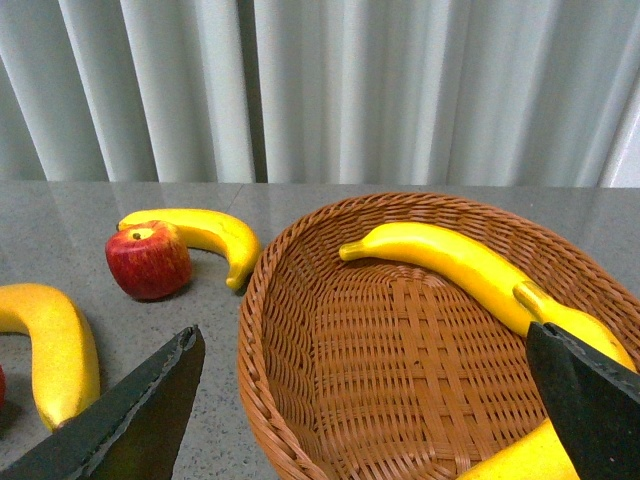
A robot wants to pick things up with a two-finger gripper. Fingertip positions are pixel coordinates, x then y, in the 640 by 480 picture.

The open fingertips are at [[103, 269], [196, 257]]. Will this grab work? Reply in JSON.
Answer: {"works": true}

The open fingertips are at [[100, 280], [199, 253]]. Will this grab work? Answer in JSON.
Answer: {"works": true}

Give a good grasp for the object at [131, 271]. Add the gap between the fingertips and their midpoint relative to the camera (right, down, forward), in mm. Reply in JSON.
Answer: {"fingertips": [[102, 271], [196, 255]], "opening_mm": 83, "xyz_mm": [-157, 17, 369]}

